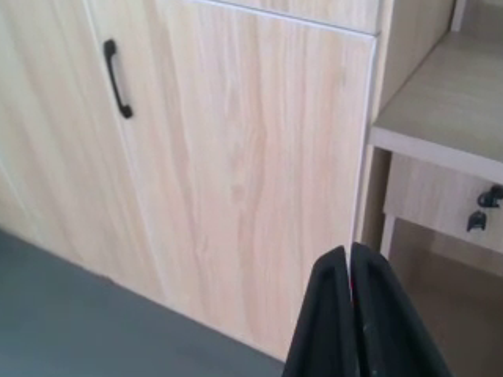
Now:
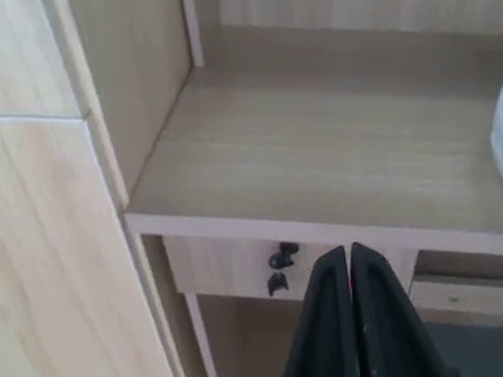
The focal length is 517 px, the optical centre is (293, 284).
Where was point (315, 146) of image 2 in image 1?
out of view
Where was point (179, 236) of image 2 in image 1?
[408, 156]
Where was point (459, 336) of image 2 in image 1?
out of view
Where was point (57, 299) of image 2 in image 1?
[285, 192]
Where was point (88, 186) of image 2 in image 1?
[354, 95]
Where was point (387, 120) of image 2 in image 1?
out of view
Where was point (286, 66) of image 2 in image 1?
out of view
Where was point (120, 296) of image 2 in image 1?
[336, 202]
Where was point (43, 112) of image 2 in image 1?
[347, 24]
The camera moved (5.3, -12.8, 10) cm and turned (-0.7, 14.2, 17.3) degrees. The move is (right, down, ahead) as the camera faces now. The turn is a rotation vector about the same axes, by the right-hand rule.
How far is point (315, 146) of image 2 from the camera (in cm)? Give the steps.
Match in image 1: out of view, so can't triangulate
Depth ≈ 61.8 cm
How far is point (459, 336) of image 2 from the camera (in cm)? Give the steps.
Match in image 1: out of view, so can't triangulate
Depth ≈ 120.8 cm
